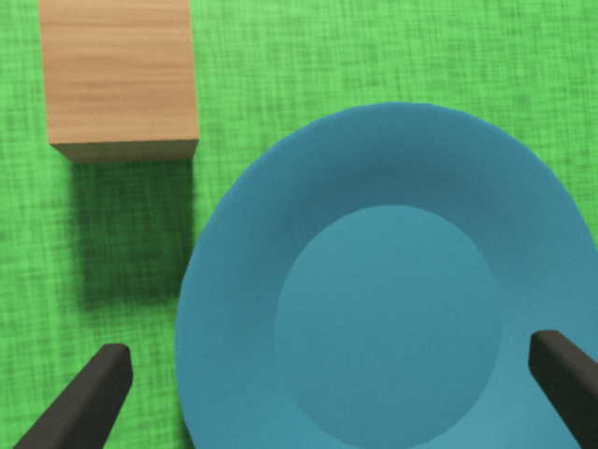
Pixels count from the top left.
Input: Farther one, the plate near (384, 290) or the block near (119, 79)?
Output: the plate
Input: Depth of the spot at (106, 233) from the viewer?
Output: Somewhere near 21 centimetres.
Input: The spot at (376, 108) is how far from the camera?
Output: The depth is 21 centimetres.
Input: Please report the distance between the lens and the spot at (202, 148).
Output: 22 centimetres or so.
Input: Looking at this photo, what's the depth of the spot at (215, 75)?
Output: 22 centimetres.
